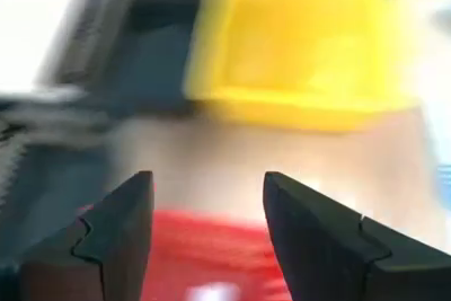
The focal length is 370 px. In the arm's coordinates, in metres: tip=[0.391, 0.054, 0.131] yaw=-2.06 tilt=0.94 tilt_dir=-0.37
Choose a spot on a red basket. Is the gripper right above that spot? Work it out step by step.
Red basket: pixel (220, 258)
Spot straight below the gripper: (229, 278)
Gap right in the picture ≈ -0.004 m
Gap up in the picture ≈ 0.008 m
Picture right, in the arm's axes = (cos(yaw), sin(yaw)) = (cos(-2.06), sin(-2.06)) = (-0.470, -0.883)
Picture up, in the arm's axes = (-sin(yaw), cos(yaw)) = (0.883, -0.470)
Move = gap right × picture right + gap up × picture up = -0.004 × (-0.470, -0.883) + 0.008 × (0.883, -0.470) = (0.009, 0.000) m
Target = tip + move = (0.391, 0.054) + (0.009, 0.000) = (0.400, 0.054) m
Length of the move = √(0.009² + 0.000²) = 0.009 m
Lined up (within 0.02 m)? 0.009 < 0.02, so yes
